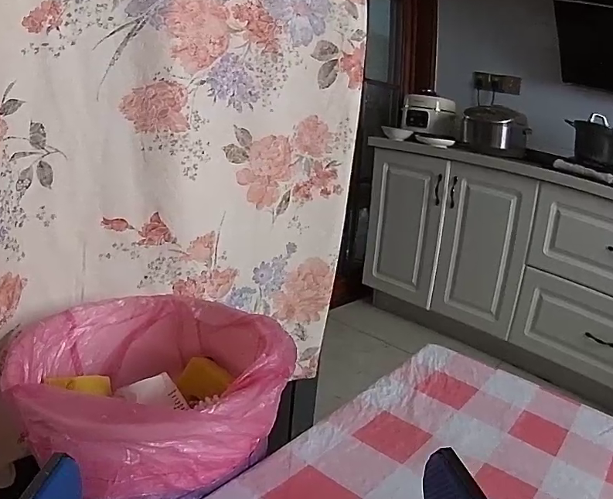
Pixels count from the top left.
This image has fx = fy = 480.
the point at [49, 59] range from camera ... 17.0 in.
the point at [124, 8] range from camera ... 18.8 in.
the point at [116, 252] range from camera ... 21.6 in.
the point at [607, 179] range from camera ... 58.0 in.
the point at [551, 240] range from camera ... 62.4 in.
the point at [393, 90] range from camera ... 94.7 in.
